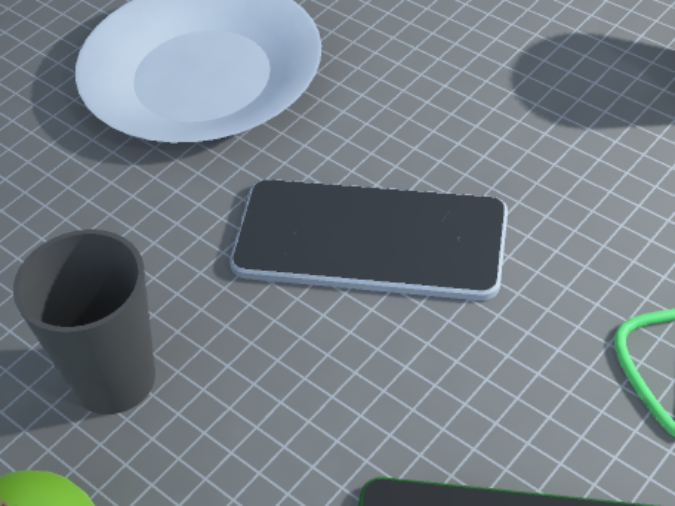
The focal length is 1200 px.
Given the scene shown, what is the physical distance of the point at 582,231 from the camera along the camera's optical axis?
2.327 feet

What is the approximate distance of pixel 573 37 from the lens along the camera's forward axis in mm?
823

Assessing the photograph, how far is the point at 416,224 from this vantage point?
710 mm

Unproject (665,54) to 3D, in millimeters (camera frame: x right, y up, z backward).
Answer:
(219, 133, -806)

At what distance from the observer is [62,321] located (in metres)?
0.64

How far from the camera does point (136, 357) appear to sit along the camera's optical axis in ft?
2.02

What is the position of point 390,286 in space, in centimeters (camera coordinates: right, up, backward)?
(3.0, -1.9, -68.3)

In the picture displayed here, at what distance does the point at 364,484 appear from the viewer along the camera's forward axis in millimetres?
601

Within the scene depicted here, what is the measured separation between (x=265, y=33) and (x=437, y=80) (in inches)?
4.98

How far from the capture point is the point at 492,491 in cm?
59.3

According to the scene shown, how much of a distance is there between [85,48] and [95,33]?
16mm

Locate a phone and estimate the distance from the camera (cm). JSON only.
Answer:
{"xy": [372, 238], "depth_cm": 70.5}

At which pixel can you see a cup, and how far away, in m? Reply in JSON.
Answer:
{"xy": [85, 295], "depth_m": 0.641}

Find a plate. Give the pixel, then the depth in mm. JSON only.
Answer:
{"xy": [199, 61], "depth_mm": 825}

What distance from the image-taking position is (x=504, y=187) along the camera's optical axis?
73.6cm
